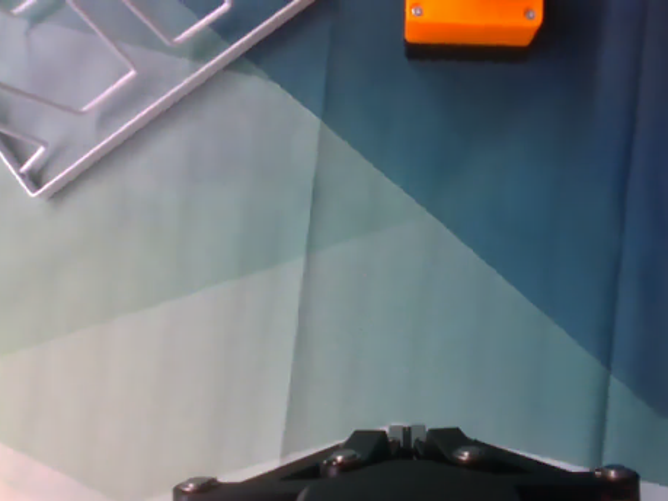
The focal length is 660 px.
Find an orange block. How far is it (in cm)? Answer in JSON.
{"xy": [491, 28], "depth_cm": 38.2}
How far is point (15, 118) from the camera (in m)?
0.424
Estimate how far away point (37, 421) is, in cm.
41.9
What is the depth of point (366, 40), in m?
0.438
